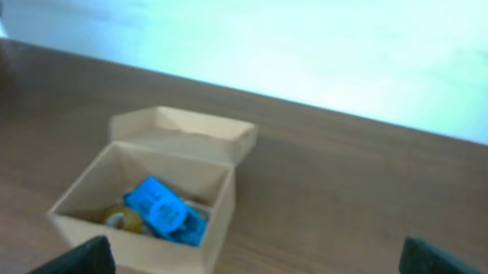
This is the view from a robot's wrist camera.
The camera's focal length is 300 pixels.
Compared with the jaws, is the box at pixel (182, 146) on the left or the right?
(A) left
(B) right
A
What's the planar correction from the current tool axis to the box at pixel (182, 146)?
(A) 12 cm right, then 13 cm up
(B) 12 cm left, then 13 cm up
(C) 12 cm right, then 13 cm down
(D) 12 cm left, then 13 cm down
D
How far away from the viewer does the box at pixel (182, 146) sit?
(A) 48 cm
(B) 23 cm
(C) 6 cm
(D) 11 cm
A
